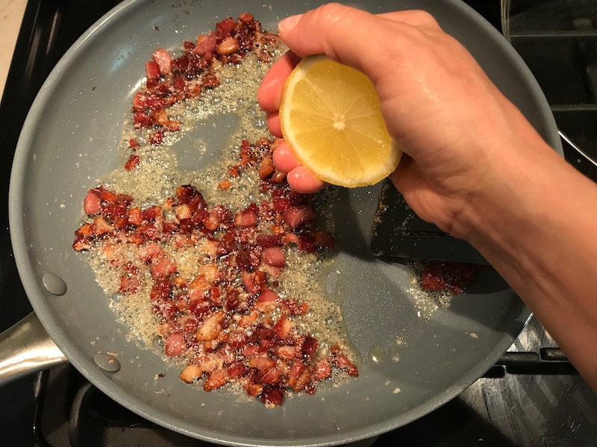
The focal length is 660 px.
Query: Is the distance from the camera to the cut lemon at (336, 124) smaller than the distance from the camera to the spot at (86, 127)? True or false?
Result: true
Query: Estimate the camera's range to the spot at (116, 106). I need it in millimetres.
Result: 351 millimetres
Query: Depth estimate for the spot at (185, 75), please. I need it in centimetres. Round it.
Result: 35 centimetres
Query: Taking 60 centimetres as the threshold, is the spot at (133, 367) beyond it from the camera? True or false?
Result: false
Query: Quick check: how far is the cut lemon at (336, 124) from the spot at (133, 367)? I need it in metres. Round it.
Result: 0.15 metres
